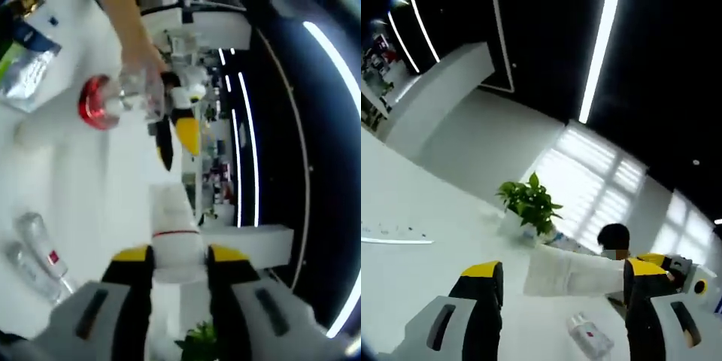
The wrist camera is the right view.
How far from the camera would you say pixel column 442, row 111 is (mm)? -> 2073
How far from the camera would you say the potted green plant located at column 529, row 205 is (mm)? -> 743
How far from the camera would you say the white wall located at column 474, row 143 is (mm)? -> 2695
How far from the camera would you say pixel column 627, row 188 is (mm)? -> 2378
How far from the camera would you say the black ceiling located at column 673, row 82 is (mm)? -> 1164
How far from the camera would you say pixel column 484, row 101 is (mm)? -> 3075
